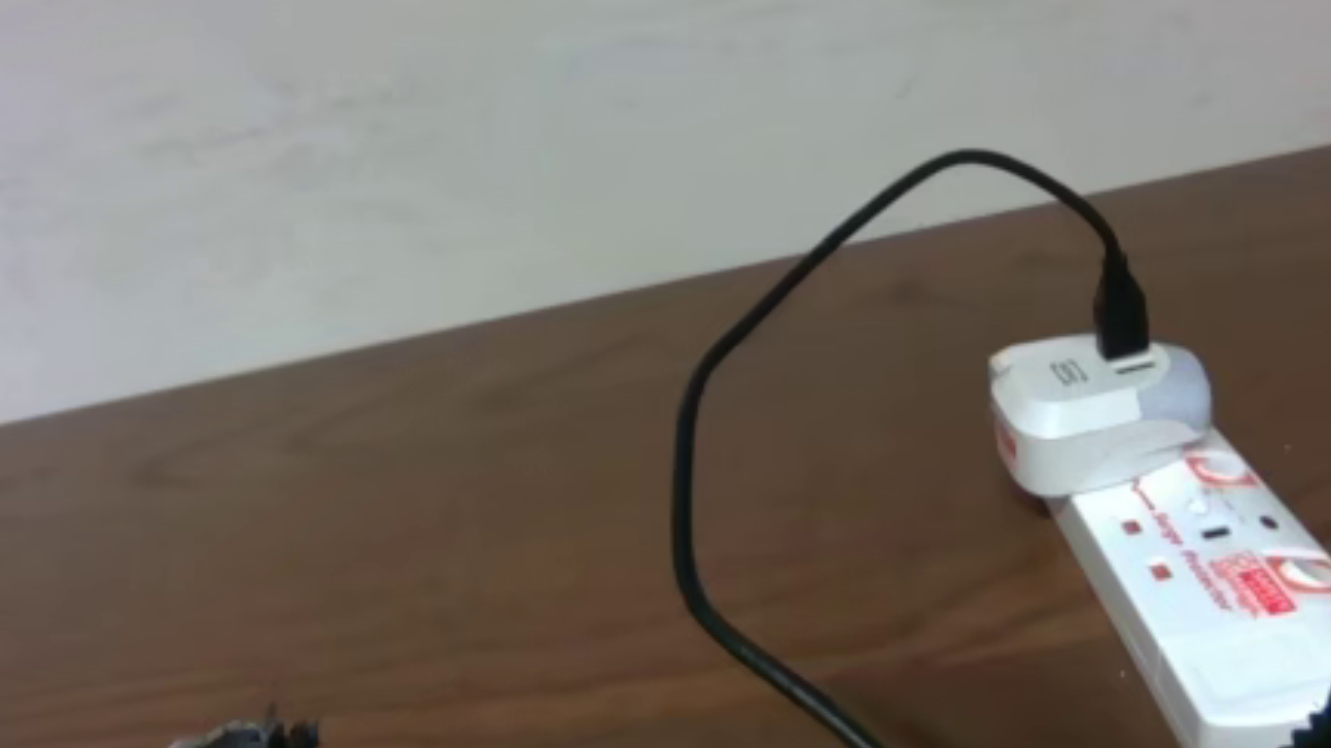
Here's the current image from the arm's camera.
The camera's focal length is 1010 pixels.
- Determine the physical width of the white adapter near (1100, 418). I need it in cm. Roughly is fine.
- 7 centimetres
